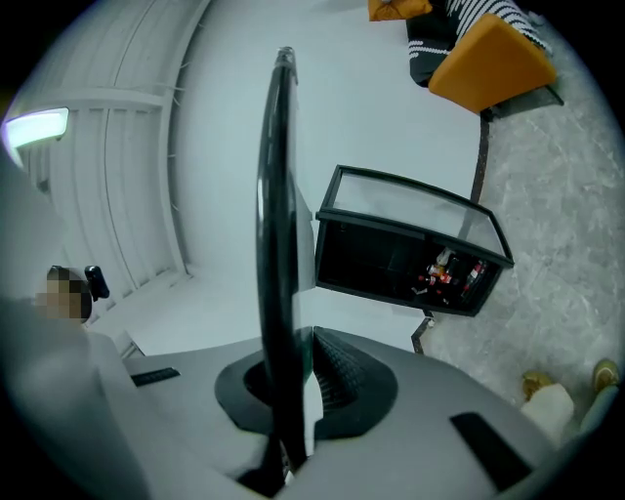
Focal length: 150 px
Is point <200, 175> more than 1800 millimetres from where the picture was taken?
no
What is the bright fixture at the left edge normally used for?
lighting the room
Are the camera and the spot near <376, 256> less than 400 millimetres apart?
no
which is nearer, point <203, 175> or point <367, 241>
Reply in plain English.
Point <367, 241> is nearer.
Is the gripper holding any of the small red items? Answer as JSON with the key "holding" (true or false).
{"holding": false}
how far between point <368, 302> and the spot near <376, 256>
Reply in plain English.
~448 millimetres
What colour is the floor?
grey
